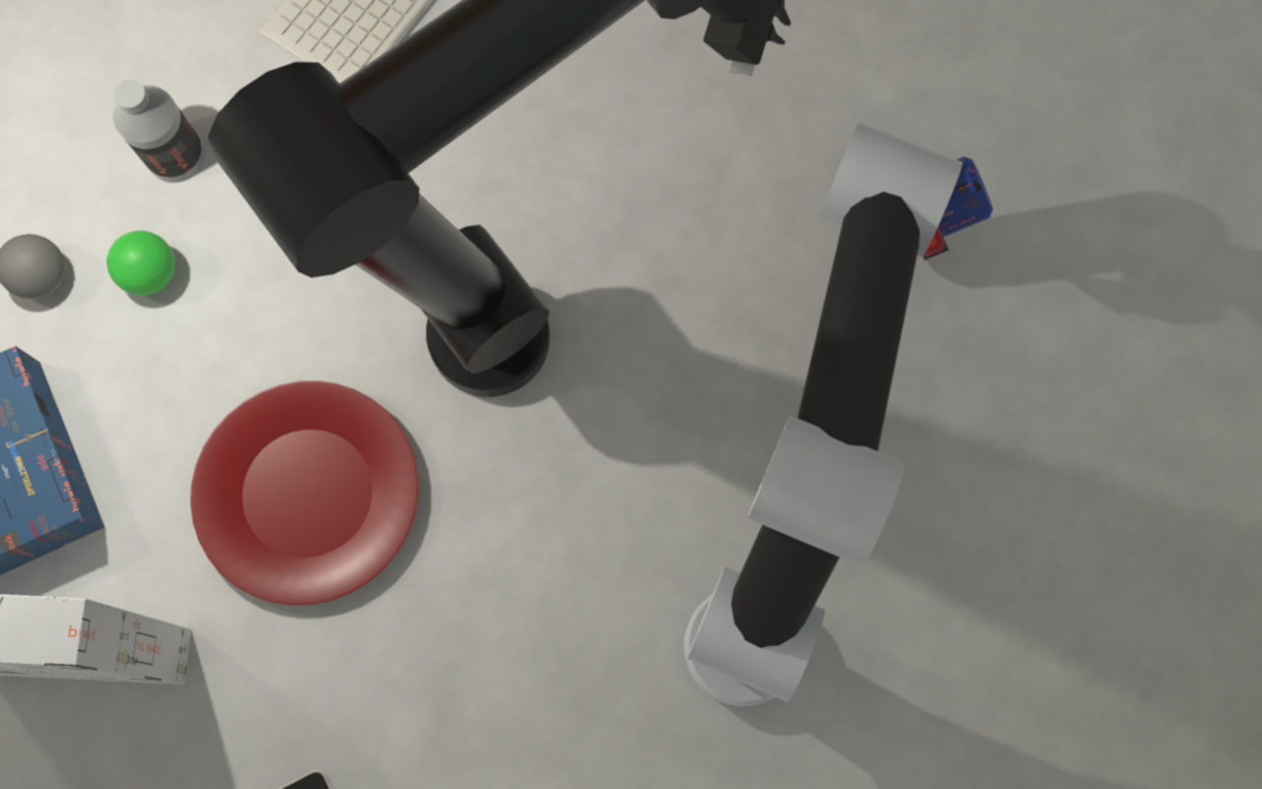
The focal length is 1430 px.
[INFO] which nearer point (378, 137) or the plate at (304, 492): point (378, 137)
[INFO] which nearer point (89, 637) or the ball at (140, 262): point (89, 637)
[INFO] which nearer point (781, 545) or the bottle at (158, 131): point (781, 545)
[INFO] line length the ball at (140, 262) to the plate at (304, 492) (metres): 0.28
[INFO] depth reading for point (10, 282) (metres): 1.44
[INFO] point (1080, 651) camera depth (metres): 1.40
